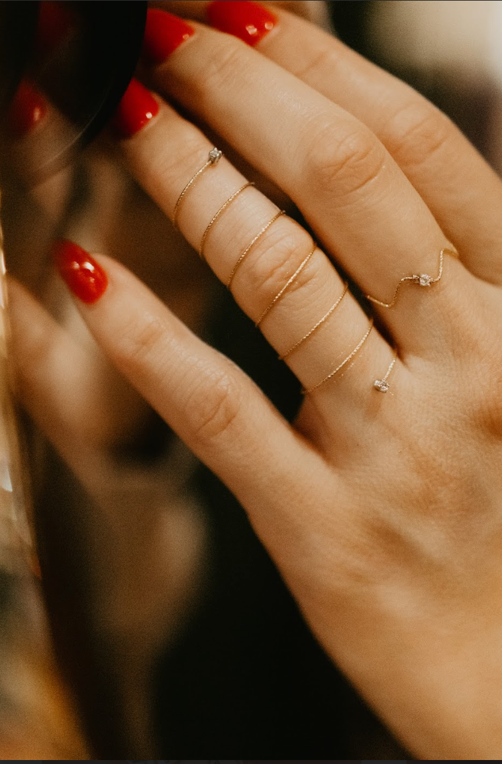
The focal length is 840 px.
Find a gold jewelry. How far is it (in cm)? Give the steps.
Pixel: (416, 279)
Edge pixels: (376, 304), (457, 253)
Size in the image = √((457 − 376)² + (304 − 253)²) = 96 px
Actual size ≈ 1.8 cm
Distance from the camera = focal length × actual size ÷ size in the image = 840 × 1.8 ÷ 96 = 15.8 cm
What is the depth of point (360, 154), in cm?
15.5
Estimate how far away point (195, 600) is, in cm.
20.9
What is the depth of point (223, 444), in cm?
16.4
